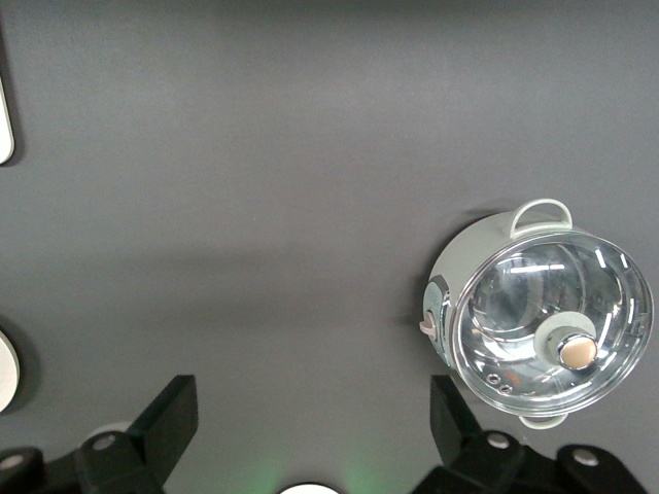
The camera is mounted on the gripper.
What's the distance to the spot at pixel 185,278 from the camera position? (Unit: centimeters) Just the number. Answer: 59.2
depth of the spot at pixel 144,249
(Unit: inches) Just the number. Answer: 22.8
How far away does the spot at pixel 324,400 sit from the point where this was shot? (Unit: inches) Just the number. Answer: 25.6
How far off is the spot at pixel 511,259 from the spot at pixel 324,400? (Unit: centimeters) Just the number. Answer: 36.5
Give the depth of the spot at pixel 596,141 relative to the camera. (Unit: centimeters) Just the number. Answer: 55.0
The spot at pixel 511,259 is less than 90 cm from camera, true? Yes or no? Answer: yes
